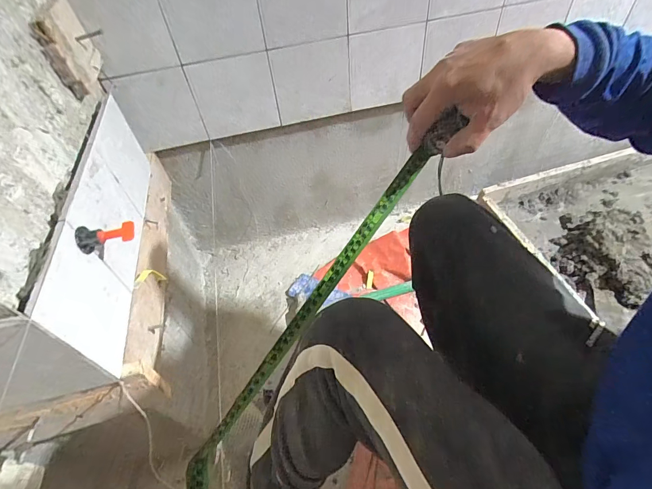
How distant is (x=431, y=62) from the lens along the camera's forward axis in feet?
2.37

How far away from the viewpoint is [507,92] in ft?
1.03

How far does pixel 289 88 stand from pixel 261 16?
0.432 ft

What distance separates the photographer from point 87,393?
43.4 cm

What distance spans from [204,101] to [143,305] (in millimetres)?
399

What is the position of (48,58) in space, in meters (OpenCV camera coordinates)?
(-0.367, -0.245, 0.475)

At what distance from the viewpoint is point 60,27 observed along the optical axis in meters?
0.49

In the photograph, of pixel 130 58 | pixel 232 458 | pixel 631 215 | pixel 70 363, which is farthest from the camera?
pixel 631 215

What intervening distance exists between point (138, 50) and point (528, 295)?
0.71 meters

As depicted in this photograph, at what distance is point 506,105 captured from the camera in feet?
1.05

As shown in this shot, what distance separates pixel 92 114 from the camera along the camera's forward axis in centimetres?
56.2

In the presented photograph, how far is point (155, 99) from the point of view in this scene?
0.67 metres

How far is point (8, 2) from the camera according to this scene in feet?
1.41

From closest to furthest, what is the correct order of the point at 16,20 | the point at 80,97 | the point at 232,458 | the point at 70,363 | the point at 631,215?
the point at 70,363
the point at 16,20
the point at 80,97
the point at 232,458
the point at 631,215

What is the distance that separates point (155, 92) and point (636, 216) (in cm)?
117.9

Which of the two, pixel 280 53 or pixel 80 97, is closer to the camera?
pixel 80 97

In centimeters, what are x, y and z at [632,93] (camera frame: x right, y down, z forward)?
(29.0, -14.3, 33.9)

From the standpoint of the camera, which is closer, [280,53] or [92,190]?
[92,190]

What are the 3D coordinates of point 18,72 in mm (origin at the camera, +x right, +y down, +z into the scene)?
(-351, -196, 410)

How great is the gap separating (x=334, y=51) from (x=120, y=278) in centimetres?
51.0

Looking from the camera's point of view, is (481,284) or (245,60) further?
(245,60)

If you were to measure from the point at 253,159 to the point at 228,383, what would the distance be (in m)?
0.53

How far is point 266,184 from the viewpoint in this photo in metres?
0.90
